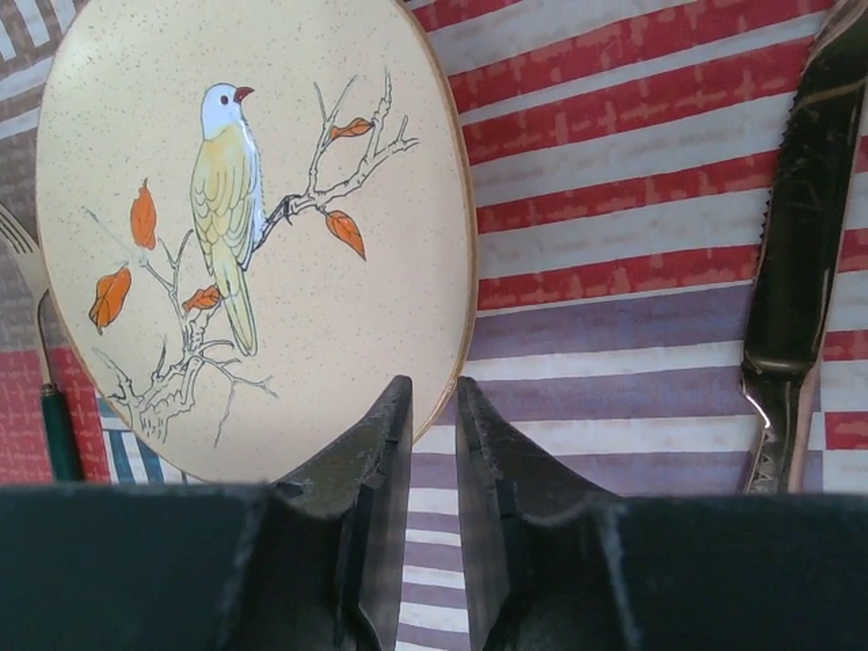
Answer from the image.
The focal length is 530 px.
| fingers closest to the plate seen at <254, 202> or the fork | plate |
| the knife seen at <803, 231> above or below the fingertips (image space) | above |
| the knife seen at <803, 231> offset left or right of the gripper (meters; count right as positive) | 0.102 |
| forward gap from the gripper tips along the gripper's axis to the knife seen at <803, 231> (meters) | 0.029 |
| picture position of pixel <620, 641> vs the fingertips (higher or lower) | lower |
